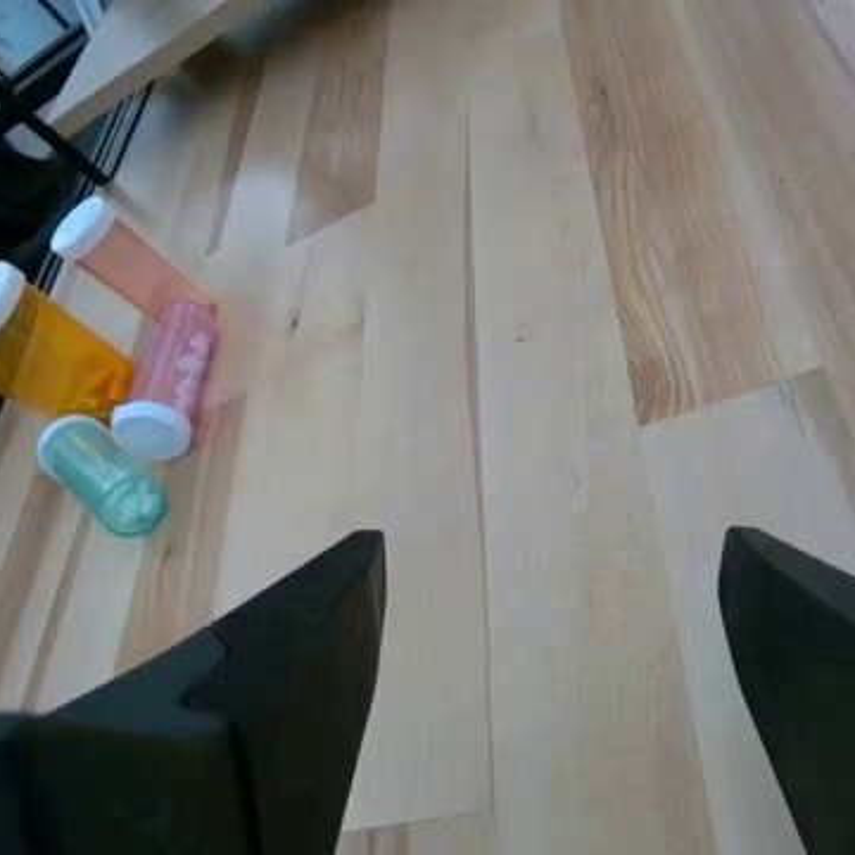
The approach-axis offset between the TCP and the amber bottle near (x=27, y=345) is 180 millimetres.
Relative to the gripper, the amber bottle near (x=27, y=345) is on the left.
